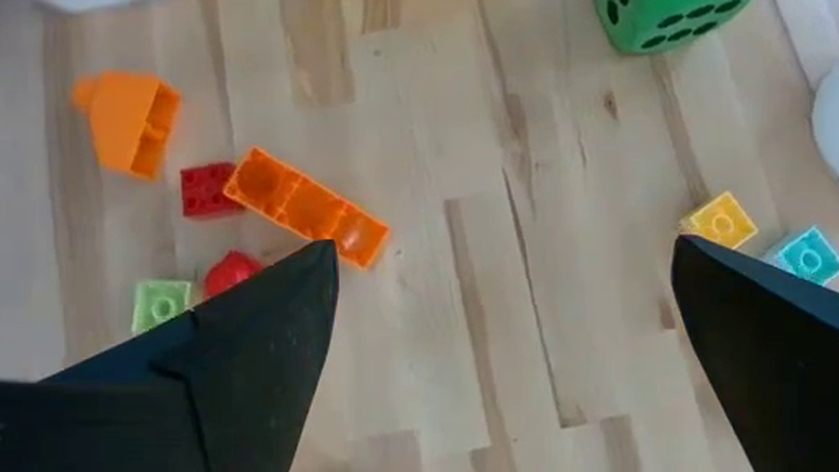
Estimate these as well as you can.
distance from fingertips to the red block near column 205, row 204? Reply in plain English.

The separation between the fingertips and the red block near column 205, row 204 measures 0.284m.

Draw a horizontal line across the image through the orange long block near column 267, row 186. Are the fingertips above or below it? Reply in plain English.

The fingertips appear below the orange long block near column 267, row 186 in the image.

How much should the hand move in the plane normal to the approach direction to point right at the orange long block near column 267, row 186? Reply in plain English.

The in-plane displacement from the gripper axis to the orange long block near column 267, row 186 amounts to 0.126m left and 0.058m down.

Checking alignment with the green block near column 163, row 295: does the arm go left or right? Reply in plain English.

The lateral correction needed for the green block near column 163, row 295 is to the left.

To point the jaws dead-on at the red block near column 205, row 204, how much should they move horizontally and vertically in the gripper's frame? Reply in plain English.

The sideways and vertical offset from the gripper's axis to the red block near column 205, row 204 is 0.175m left and 0.077m down.

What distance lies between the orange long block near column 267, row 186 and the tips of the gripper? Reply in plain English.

The orange long block near column 267, row 186 lies roughly 0.237m from the fingertips.

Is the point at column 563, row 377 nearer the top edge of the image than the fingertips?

No.

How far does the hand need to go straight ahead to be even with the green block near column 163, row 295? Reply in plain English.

Depth-wise, along the approach, the green block near column 163, row 295 lies in front of the fingers by 0.178m.

